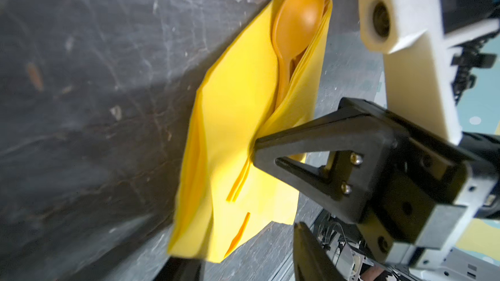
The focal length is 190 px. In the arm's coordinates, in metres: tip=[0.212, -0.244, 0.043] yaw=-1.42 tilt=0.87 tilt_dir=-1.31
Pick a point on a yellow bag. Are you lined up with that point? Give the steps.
Yellow bag: at (231, 198)
Where the gripper would land if it went straight down: (212, 208)
Error right in the picture ≈ 0.020 m
Error up in the picture ≈ -0.010 m, after correcting for the viewing angle (in raw pixels, the point is above the landing spot)
Picture right, in the arm's axes = (cos(yaw), sin(yaw)) = (cos(-1.42), sin(-1.42)) = (0.150, -0.989)
Picture up, in the arm's axes = (-sin(yaw), cos(yaw)) = (0.989, 0.150)
Move = error right × picture right + error up × picture up = 0.020 × (0.150, -0.989) + (-0.010) × (0.989, 0.150) = (-0.007, -0.021) m
New position = tip + move = (0.212, -0.244) + (-0.007, -0.021) = (0.205, -0.265) m
Distance to move = √((-0.007)² + (-0.021)²) = 0.022 m
Lined up (within 0.02 m)? 0.022 ≥ 0.02, so no
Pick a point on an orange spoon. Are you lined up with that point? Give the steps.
Orange spoon: at (297, 20)
Where the gripper would land if it went straight down: (212, 208)
Error right in the picture ≈ 0.073 m
Error up in the picture ≈ 0.094 m
Picture right, in the arm's axes = (cos(yaw), sin(yaw)) = (cos(-1.42), sin(-1.42)) = (0.150, -0.989)
Picture up, in the arm's axes = (-sin(yaw), cos(yaw)) = (0.989, 0.150)
Move = error right × picture right + error up × picture up = 0.073 × (0.150, -0.989) + 0.094 × (0.989, 0.150) = (0.104, -0.058) m
New position = tip + move = (0.212, -0.244) + (0.104, -0.058) = (0.316, -0.302) m
Distance to move = √(0.104² + (-0.058)²) = 0.119 m
Lined up (within 0.02 m)? 0.119 ≥ 0.02, so no
